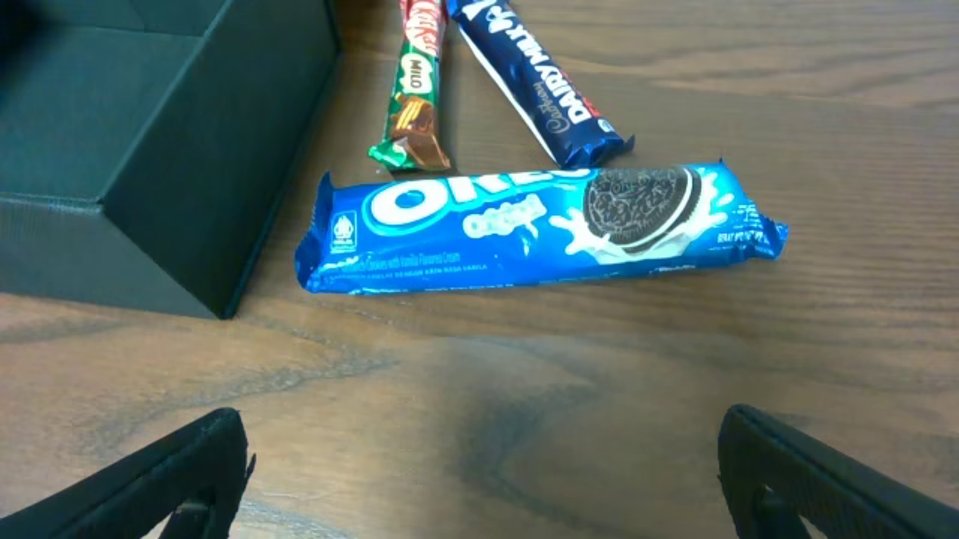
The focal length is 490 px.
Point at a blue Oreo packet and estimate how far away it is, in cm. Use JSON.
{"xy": [532, 225], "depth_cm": 18.4}
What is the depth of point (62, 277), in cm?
18.2
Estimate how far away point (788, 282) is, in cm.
21.2
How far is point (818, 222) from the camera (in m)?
0.228
